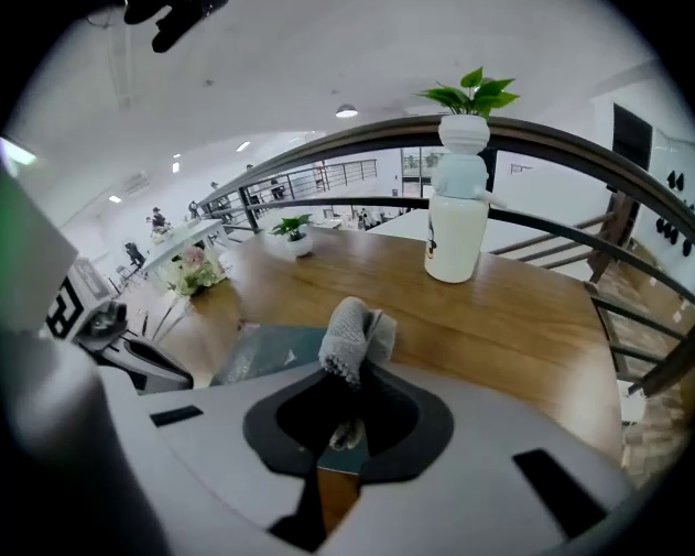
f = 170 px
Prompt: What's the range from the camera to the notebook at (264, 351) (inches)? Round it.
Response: 7 inches

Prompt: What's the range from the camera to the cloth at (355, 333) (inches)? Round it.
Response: 4 inches

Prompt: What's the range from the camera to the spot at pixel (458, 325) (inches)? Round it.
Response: 7 inches

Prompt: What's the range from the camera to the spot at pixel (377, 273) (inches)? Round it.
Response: 11 inches

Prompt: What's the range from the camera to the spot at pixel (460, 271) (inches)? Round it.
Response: 9 inches

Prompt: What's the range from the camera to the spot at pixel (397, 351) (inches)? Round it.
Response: 7 inches

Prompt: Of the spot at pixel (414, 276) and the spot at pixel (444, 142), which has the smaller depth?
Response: the spot at pixel (444, 142)

